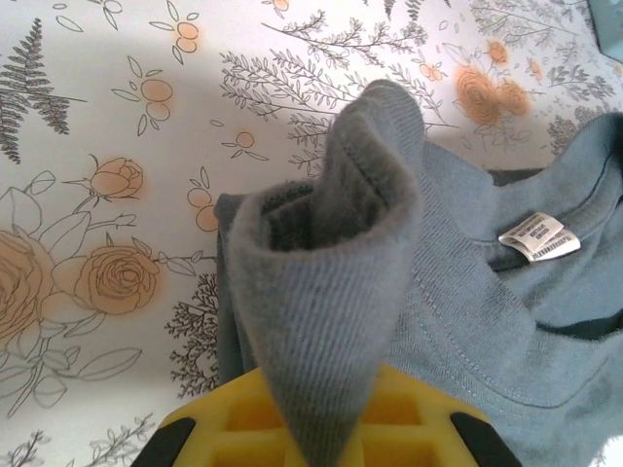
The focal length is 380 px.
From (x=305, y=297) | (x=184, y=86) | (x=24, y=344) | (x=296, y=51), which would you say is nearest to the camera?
(x=305, y=297)

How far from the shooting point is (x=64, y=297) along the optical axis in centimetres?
13.3

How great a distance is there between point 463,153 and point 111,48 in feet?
0.671

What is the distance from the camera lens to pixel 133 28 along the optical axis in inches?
6.56

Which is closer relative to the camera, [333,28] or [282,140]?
[282,140]

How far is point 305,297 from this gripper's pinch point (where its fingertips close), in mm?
45

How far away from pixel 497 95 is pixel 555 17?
0.492 feet

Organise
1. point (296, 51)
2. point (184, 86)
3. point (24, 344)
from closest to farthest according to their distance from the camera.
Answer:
point (24, 344), point (184, 86), point (296, 51)

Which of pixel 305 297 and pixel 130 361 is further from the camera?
pixel 130 361

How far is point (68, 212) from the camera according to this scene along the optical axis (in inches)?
5.49

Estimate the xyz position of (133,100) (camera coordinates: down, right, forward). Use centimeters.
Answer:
(-5.7, -7.7, 16.0)

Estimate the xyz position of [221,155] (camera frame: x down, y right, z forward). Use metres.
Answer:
(-0.036, -0.042, 0.171)

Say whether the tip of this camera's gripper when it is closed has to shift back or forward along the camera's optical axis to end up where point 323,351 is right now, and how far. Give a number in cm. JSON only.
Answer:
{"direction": "back", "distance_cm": 3.5}

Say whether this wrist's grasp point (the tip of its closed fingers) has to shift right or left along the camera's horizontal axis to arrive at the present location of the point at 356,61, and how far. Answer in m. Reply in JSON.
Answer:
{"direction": "right", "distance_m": 0.023}

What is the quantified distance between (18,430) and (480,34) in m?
0.351

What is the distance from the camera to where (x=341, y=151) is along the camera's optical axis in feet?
0.265

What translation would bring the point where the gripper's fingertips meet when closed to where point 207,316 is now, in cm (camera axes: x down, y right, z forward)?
(-0.1, -4.5, 5.9)

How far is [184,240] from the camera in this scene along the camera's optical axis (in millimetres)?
155

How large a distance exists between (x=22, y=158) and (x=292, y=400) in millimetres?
139

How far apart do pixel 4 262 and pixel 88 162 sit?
0.148 feet

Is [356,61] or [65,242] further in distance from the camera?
[356,61]

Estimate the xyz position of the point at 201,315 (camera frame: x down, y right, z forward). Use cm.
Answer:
(3.3, -4.6, 15.2)

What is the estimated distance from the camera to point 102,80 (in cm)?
15.6

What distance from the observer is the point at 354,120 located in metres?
0.083

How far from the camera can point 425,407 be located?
6.7 cm

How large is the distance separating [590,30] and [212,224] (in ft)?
1.406

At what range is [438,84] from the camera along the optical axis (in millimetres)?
251
